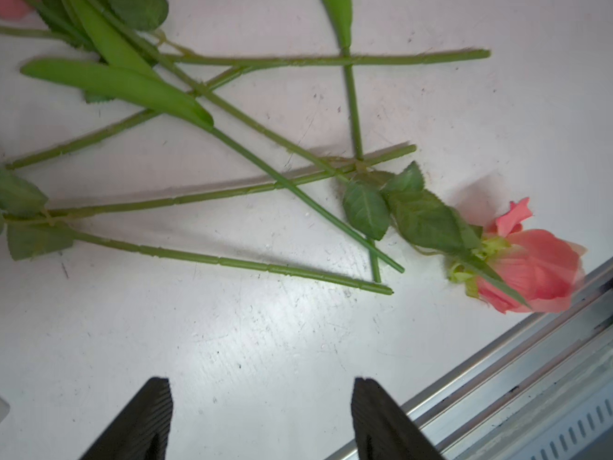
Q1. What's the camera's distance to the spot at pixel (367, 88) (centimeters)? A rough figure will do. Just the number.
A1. 24

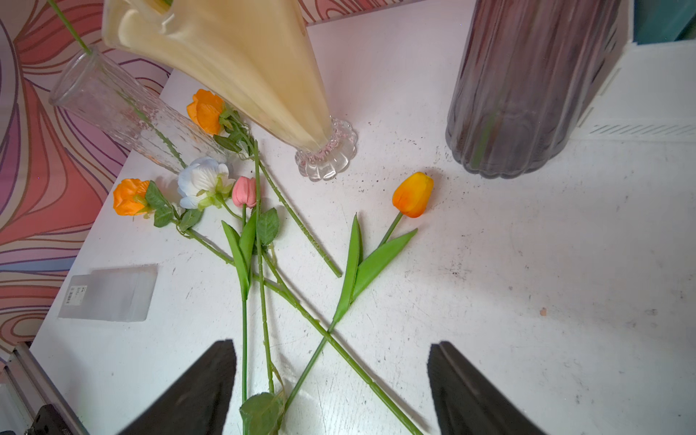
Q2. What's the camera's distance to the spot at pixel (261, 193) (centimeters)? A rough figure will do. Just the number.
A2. 37

